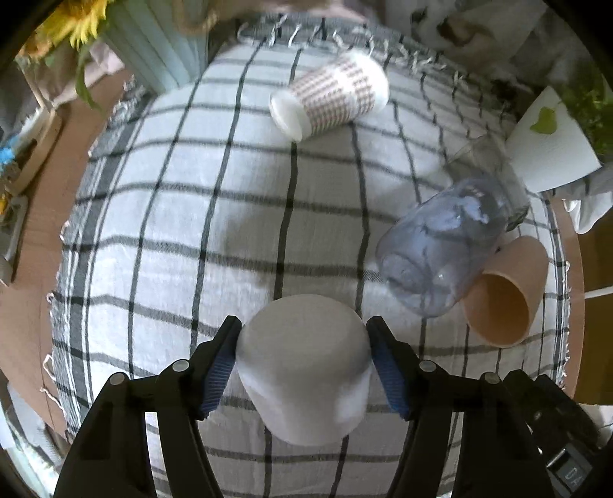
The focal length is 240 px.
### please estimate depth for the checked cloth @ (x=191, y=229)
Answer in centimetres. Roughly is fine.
17 cm

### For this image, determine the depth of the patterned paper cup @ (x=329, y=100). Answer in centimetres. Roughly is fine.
16 cm

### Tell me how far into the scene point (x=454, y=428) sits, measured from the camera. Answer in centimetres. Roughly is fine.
15 cm

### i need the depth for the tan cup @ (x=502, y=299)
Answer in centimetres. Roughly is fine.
16 cm

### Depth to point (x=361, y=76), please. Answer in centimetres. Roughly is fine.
15 cm

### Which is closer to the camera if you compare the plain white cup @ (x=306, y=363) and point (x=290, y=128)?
The plain white cup @ (x=306, y=363)

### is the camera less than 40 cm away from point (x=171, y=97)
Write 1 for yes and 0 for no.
1

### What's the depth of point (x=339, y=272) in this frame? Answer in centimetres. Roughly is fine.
18 cm

